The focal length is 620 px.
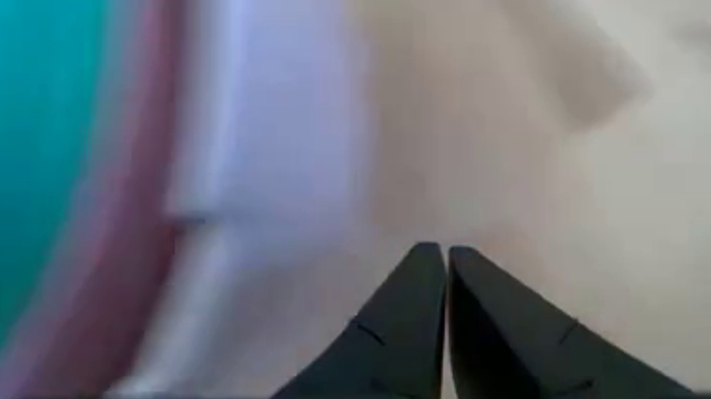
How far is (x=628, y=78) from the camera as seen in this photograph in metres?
0.15

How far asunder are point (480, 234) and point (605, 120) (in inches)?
1.72

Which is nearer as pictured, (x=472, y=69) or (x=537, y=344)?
(x=537, y=344)

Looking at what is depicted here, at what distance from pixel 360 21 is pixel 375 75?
2.0 cm

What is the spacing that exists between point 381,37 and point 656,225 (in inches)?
3.87

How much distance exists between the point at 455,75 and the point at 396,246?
0.05 meters

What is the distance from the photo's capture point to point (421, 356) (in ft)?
0.22

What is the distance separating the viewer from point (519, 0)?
0.560ft

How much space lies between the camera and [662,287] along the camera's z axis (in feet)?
0.47

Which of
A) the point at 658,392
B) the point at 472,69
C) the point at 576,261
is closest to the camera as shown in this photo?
the point at 658,392

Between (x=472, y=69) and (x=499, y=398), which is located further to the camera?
(x=472, y=69)

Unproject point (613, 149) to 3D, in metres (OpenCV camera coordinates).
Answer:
(0.064, -0.013, 0.152)

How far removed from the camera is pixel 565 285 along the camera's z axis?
15.3 centimetres

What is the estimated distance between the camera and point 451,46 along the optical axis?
0.18 meters

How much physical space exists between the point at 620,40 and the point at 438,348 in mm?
116

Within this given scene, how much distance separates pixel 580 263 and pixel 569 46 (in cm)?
5.7

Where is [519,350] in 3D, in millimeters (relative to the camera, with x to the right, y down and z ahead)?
(18, 17, 69)

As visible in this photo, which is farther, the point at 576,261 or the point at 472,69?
the point at 472,69

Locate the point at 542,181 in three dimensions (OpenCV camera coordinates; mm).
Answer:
(49, -5, 160)

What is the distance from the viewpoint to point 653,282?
143 mm

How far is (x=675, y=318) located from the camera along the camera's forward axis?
13.9 cm

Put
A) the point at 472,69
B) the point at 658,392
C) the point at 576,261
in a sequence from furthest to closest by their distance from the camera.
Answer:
the point at 472,69 > the point at 576,261 > the point at 658,392

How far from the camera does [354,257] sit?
0.607ft
